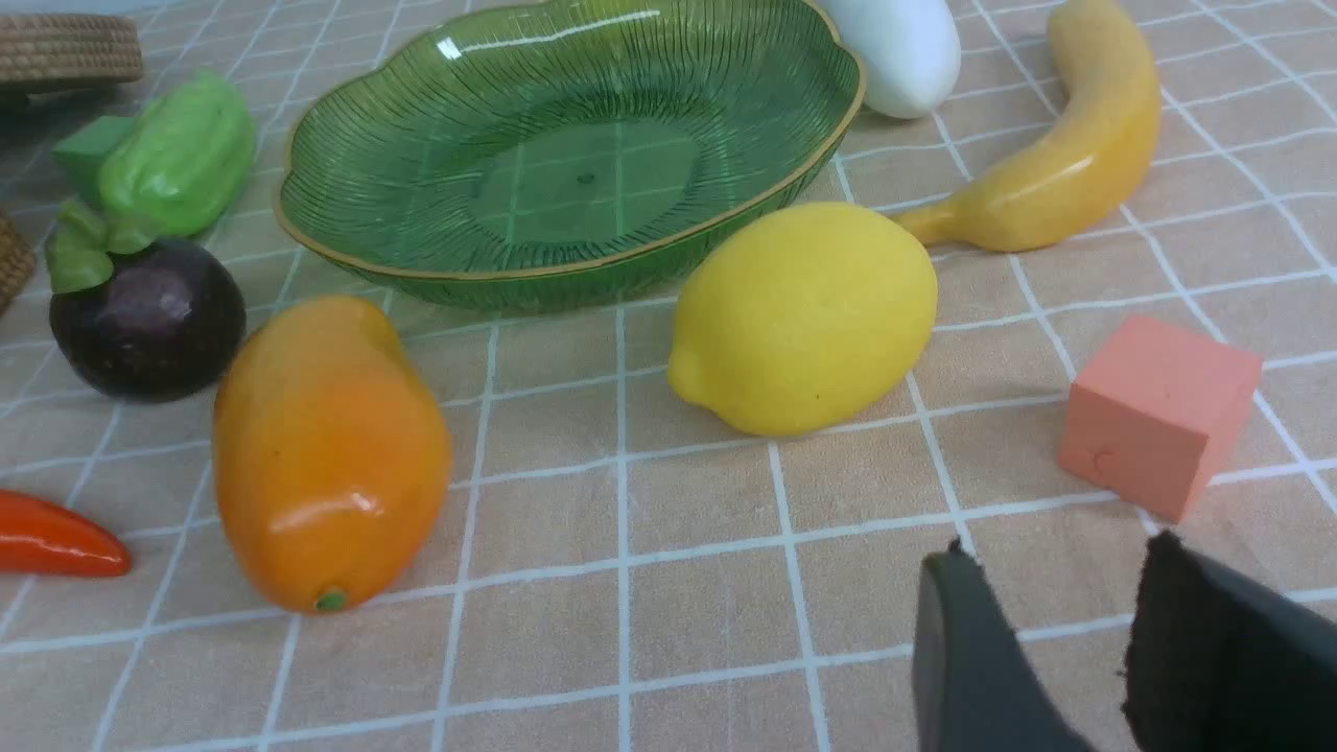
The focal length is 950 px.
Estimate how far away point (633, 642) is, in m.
0.255
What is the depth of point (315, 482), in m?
0.247
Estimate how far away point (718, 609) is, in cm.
25.9
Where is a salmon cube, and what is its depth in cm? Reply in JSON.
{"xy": [1159, 412], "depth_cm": 24.3}
